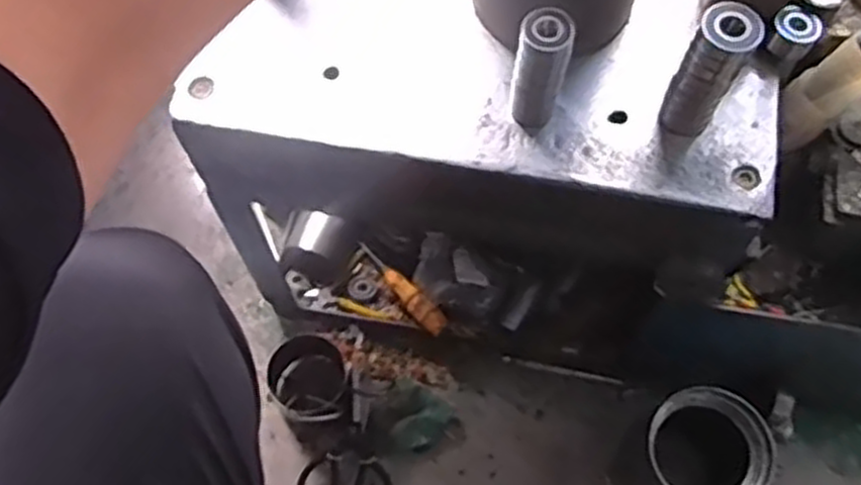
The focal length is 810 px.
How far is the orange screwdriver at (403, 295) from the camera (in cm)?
98.6
